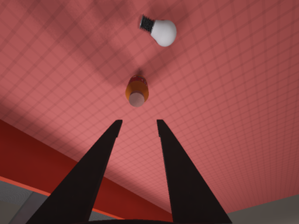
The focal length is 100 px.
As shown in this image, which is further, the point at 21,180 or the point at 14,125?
the point at 14,125

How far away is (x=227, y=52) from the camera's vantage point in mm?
266

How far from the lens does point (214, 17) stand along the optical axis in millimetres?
228

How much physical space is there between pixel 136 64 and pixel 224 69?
0.793ft

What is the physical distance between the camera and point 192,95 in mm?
321

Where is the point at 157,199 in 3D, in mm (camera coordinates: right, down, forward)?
(52, 577, 691)

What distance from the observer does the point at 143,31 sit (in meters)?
0.23

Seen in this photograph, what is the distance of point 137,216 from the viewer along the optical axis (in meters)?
0.56

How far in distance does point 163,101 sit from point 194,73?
4.48 inches

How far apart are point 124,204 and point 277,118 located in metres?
0.77

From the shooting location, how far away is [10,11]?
20.4cm

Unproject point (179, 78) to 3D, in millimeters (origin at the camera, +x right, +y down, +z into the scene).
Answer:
(84, -94, 292)

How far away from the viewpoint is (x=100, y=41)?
237 millimetres

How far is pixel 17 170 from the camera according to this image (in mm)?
298

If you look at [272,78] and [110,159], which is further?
[110,159]

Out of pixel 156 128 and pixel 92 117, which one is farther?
pixel 156 128

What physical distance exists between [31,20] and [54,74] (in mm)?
105
